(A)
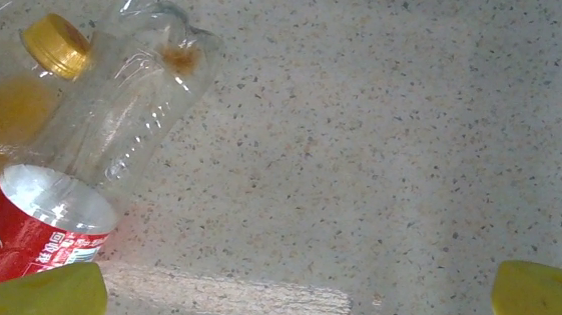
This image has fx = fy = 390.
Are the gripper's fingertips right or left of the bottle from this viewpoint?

right

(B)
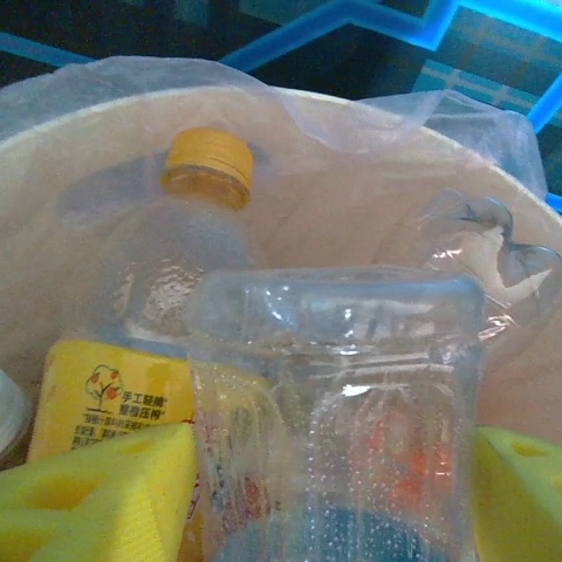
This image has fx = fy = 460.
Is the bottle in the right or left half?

left

